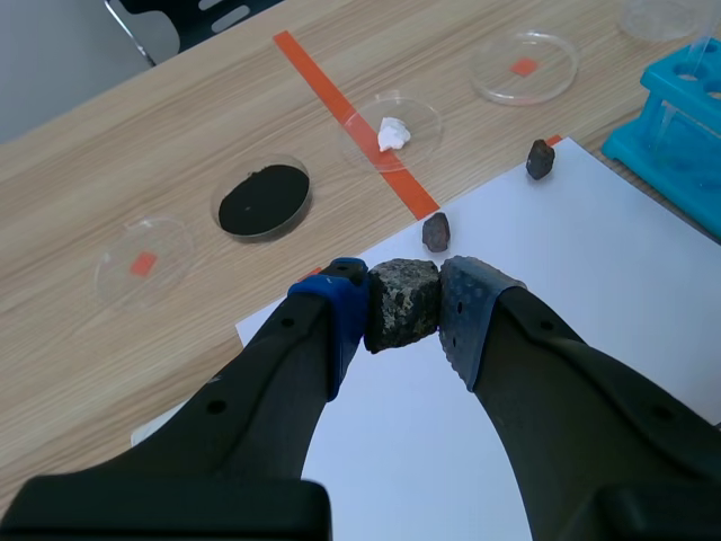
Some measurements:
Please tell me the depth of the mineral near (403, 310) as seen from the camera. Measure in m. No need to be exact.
It's about 0.14 metres away.
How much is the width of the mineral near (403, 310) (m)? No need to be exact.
Looks like 0.02 metres.
